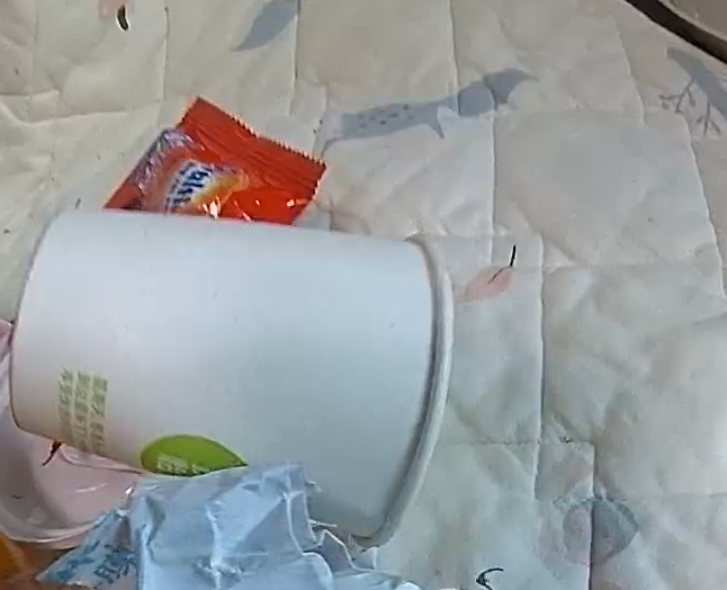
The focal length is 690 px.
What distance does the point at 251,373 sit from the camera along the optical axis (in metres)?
0.126

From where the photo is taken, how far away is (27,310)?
120 mm

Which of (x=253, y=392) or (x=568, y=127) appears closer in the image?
(x=253, y=392)

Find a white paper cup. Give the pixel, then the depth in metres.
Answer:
(239, 355), 0.126 metres

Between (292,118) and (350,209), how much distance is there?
0.223 feet

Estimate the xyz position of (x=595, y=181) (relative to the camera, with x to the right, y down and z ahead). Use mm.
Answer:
(81, -41, 231)

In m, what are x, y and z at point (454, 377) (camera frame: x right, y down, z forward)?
(0.026, 0.023, 0.193)

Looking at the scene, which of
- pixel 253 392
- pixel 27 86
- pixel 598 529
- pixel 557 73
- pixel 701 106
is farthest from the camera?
pixel 27 86

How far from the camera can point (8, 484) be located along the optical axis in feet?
0.634

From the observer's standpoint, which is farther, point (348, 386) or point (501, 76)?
point (501, 76)

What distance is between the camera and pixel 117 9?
1.021 feet

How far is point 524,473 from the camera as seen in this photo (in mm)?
169

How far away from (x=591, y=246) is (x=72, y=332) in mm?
159

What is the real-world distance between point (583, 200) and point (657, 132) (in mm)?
48

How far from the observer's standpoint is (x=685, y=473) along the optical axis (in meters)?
0.159

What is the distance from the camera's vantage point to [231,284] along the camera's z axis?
0.132 m

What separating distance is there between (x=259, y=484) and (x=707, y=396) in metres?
0.132

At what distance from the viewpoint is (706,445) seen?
0.163 meters
